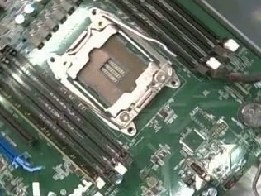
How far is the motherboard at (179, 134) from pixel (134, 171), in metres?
0.051 m
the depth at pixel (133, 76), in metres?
Close to 0.292 m.
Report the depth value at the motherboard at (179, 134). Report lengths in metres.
Roughly 0.294 m from the viewpoint.
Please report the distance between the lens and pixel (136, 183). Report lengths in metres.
About 0.291 m from the camera.
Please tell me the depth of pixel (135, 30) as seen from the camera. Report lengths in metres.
It's 0.293 m away.
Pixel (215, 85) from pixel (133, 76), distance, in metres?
The distance is about 0.071 m.
